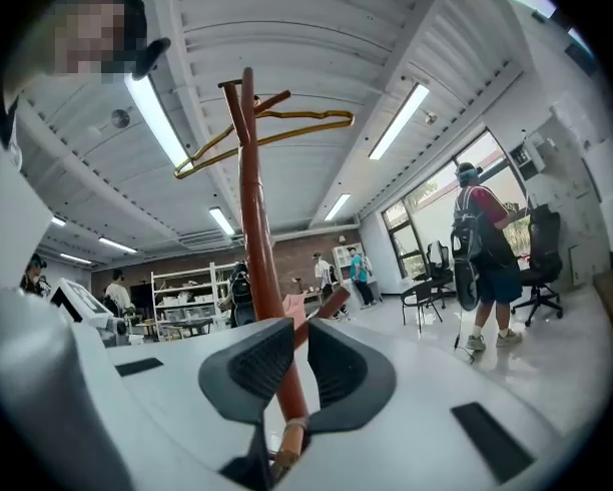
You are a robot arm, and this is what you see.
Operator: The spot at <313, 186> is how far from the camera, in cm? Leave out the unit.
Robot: 301.0
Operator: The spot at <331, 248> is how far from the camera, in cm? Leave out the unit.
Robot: 469.4
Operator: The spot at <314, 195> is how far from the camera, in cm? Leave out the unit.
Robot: 336.5
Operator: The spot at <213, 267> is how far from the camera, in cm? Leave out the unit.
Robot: 362.3
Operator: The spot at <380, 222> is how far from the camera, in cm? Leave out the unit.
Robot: 417.1
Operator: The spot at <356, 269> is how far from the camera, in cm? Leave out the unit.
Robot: 382.5
